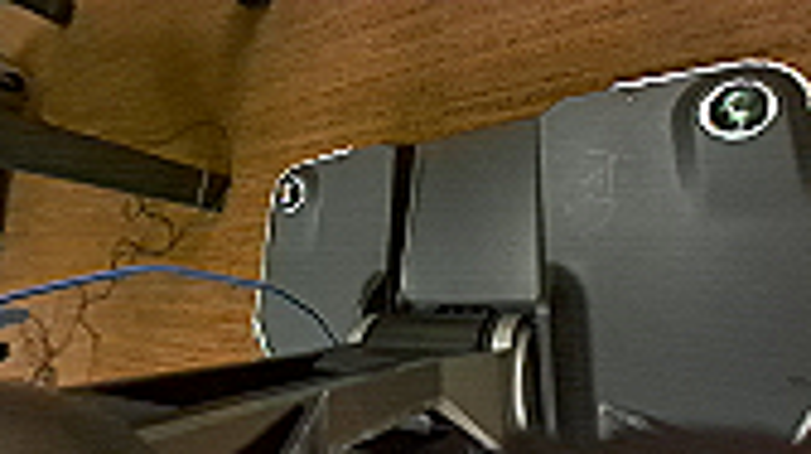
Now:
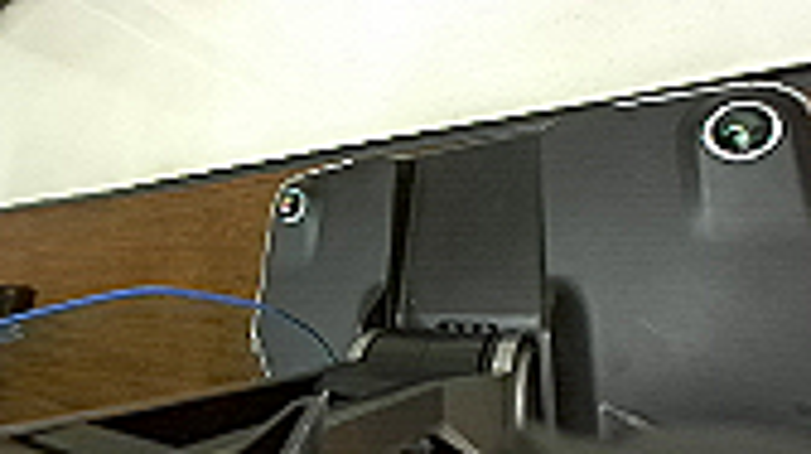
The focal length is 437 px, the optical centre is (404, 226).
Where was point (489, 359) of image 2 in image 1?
[489, 336]
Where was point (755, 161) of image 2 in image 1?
[751, 140]
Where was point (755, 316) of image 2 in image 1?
[751, 292]
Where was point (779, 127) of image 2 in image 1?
[774, 105]
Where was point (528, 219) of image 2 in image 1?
[526, 203]
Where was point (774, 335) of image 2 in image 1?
[770, 311]
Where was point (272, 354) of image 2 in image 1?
[272, 338]
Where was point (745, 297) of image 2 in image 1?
[742, 274]
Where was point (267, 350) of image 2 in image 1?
[267, 333]
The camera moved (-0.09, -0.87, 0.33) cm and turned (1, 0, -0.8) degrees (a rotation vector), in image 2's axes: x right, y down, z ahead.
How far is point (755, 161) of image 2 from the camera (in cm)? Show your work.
Match in image 1: (751, 140)
Lens distortion: small
Without the rotation = (751, 140) rotated by (-1, 0, 0.8) degrees = (751, 153)
Shift in y = 153 - 161 = -8 px, too small to triangulate
Depth by eye ~ 38.0 cm
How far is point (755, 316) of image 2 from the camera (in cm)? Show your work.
Match in image 1: (751, 292)
Lens distortion: small
Without the rotation = (751, 292) rotated by (-1, 0, 0.8) degrees = (751, 305)
Shift in y = 305 - 316 = -11 px
Pixels from centre = 305 - 226 = 79 px
Depth = (focal length * move down - pixels from centre * move ahead) / shift = (437 * (-0.87) - 79 * 0.33) / (-11) = (-380.19 - 26.07) / (-11) = -406.26 / (-11) = 36.9 cm
